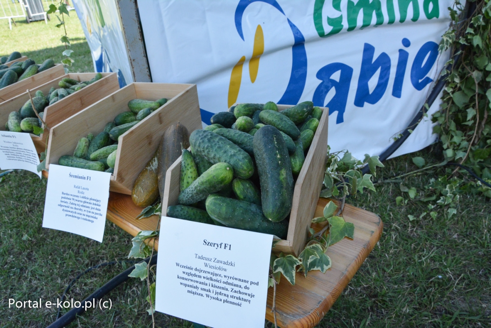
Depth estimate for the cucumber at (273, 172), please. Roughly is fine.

It's roughly 64 centimeters from the lens.

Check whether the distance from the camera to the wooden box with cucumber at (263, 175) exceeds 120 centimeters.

no

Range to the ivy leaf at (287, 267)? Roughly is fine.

62 centimeters, roughly.

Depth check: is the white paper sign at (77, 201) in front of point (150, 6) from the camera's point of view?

yes

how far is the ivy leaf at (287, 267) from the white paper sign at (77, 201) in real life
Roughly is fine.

Approximately 48 centimeters.

